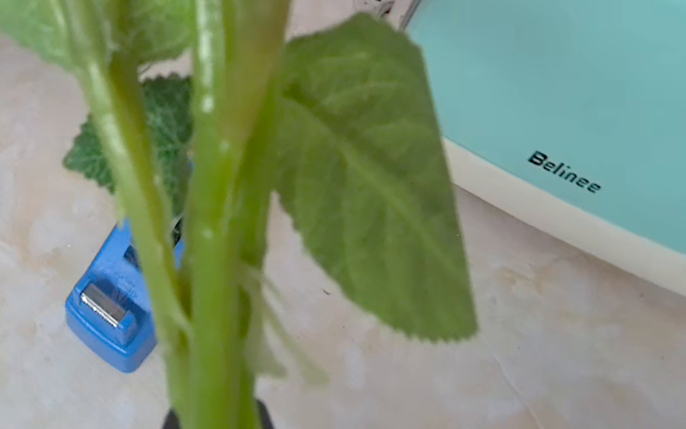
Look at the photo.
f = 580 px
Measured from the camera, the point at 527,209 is 0.43 m away.
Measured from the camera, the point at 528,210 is 0.43 m away.
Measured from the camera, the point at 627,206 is 0.41 m away.
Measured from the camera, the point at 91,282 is 0.31 m away.
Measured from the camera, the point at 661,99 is 0.35 m away.
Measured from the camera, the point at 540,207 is 0.43 m away.
